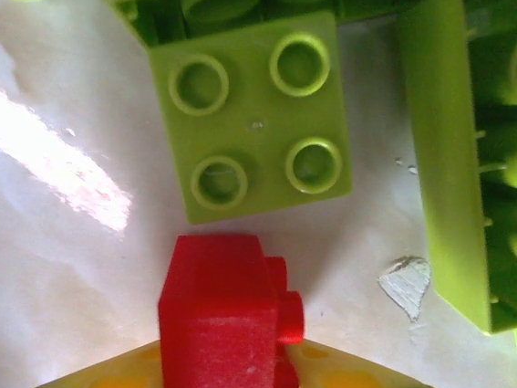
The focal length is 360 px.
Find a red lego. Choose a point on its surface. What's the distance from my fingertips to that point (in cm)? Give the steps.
Where the fingertips would meet: at (227, 355), depth ≈ 9.3 cm
Red lego: at (230, 316), depth ≈ 5.7 cm
Ahead = object depth - fingertip depth = 5.7 - 9.3 = -3.6 cm
Right of the fingertips ≈ 0.0 cm
Down from the fingertips ≈ -2.0 cm
Straight-line distance = √(ahead² + right² + down²) = √((-3.6)² + 0.0² + (-2.0)²) = 4.1 cm
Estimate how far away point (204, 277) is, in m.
0.066
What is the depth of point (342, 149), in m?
0.062
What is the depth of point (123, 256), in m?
0.089
